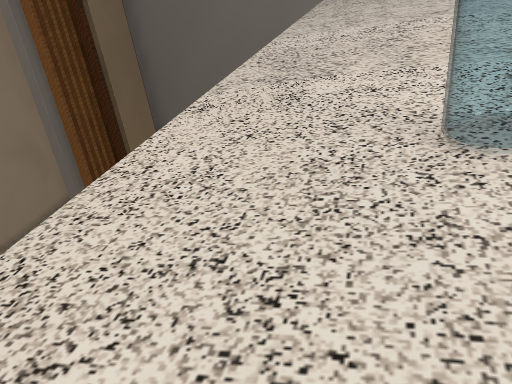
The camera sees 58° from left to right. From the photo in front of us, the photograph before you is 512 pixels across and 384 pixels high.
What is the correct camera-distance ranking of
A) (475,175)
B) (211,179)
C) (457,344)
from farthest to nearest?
1. (211,179)
2. (475,175)
3. (457,344)

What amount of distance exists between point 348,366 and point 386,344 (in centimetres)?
1.7

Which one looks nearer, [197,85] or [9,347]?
[9,347]

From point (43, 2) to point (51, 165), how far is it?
87.0 cm

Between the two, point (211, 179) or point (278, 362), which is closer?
point (278, 362)

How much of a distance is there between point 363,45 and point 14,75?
2229 mm

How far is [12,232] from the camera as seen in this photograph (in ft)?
7.721

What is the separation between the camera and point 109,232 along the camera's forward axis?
28.0 centimetres

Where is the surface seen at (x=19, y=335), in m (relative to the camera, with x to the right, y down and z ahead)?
(-0.105, 0.064, 0.205)

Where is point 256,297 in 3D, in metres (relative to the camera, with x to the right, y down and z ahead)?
(0.000, 0.046, 0.203)

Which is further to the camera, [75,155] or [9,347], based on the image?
[75,155]

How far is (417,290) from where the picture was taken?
19.1 centimetres

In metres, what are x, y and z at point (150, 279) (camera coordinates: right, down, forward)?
(-0.052, 0.043, 0.228)

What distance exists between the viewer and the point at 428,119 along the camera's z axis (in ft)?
1.219

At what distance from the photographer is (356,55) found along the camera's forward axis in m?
0.647

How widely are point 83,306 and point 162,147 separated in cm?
21.6

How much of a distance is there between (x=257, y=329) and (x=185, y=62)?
3186 millimetres

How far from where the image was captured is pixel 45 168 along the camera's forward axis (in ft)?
8.481

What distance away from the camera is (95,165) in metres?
2.775

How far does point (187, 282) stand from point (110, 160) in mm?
2878

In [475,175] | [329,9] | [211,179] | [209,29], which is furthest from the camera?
[209,29]

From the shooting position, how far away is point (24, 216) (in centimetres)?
243.1

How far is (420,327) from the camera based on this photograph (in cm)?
17.3
